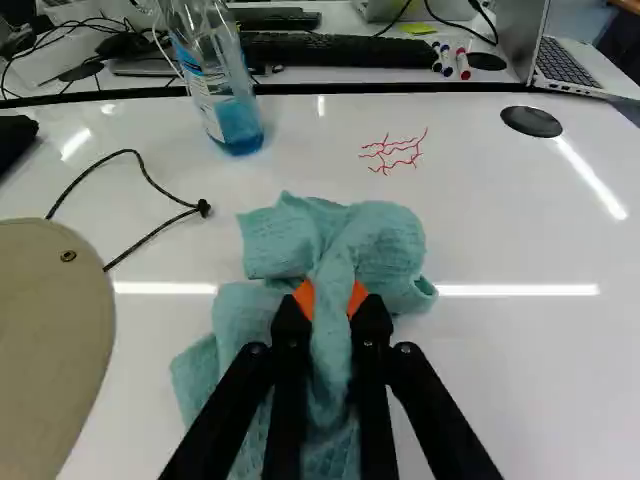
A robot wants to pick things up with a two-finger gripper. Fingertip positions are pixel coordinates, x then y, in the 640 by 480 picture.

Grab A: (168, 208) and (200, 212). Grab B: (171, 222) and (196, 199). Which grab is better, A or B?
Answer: B

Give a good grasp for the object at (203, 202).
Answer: [[167, 209], [185, 194]]

